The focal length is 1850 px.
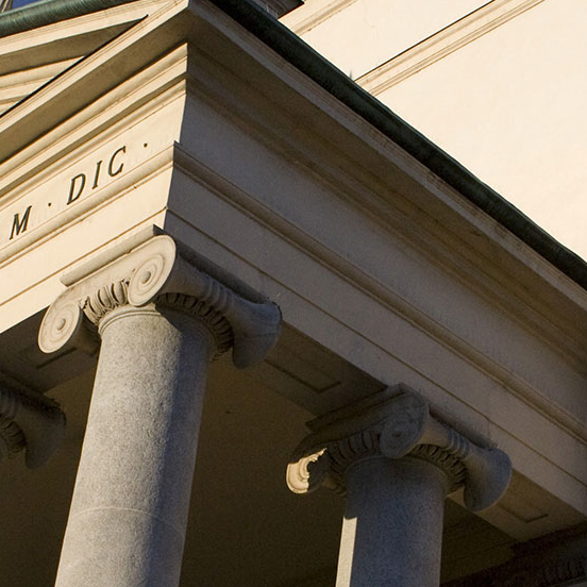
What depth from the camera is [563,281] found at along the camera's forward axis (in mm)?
17448

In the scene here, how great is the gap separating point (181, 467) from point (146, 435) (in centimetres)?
36

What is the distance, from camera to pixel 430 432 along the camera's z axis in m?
15.8

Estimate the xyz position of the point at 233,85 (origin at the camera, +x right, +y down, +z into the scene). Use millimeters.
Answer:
(-502, -1739, 15450)

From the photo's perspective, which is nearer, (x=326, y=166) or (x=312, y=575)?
(x=326, y=166)

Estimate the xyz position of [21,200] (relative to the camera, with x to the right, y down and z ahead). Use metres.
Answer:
(-2.45, -0.84, 16.67)

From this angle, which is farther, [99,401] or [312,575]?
[312,575]

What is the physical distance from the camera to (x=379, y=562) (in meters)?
15.5

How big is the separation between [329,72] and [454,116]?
7721 mm

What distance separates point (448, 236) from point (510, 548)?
10.7 feet

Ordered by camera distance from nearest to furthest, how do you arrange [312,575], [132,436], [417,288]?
[132,436] < [417,288] < [312,575]

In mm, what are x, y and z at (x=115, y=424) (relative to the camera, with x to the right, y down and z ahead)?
(-1350, 994, 14068)

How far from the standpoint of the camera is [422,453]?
15920 millimetres

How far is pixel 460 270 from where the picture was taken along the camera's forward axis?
16.9 m

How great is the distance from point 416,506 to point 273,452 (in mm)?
2918

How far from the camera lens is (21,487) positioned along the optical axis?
19.5 metres

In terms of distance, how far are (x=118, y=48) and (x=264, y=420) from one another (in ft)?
14.0

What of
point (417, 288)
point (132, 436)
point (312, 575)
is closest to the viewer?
point (132, 436)

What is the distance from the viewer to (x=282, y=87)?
50.8ft

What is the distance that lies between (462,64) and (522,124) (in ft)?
6.11

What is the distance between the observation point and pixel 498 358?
56.0 ft

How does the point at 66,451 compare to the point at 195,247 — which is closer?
the point at 195,247

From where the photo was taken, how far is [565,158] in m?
21.4
